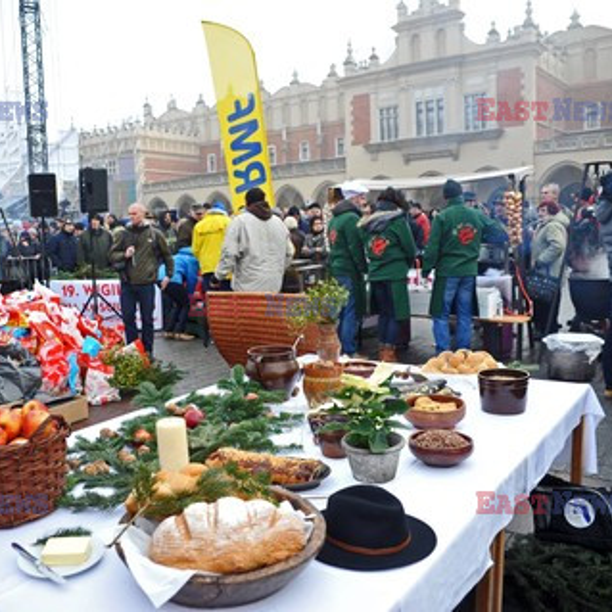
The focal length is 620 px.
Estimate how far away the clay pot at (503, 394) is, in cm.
238.9
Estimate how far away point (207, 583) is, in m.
1.180
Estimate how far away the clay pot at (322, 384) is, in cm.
245.7
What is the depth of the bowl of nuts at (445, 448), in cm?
190.5
